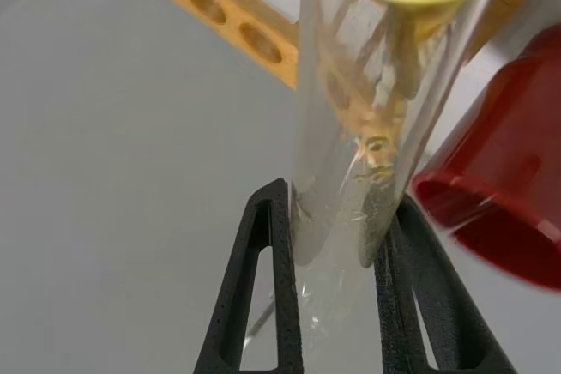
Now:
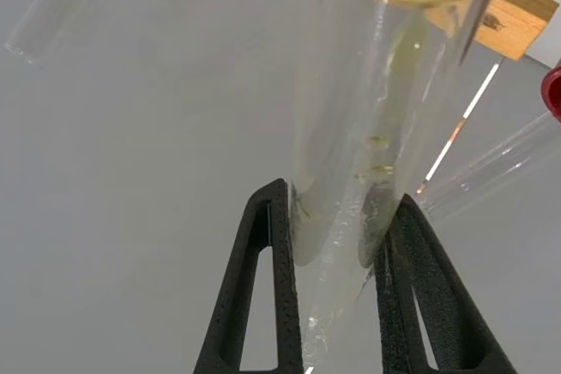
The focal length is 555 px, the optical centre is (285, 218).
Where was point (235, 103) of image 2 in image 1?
[131, 160]
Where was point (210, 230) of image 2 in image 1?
[91, 286]
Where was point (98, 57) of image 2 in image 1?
out of view
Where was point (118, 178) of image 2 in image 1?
out of view
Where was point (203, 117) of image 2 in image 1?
[96, 171]
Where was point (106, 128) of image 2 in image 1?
out of view
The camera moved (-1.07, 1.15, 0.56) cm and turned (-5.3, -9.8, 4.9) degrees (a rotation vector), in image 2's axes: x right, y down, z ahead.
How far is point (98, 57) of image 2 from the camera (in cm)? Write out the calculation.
Same point in image 1: out of view, so can't triangulate
Depth ≈ 43.2 cm
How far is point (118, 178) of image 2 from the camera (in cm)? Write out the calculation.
Same point in image 1: out of view, so can't triangulate
Depth ≈ 42.8 cm
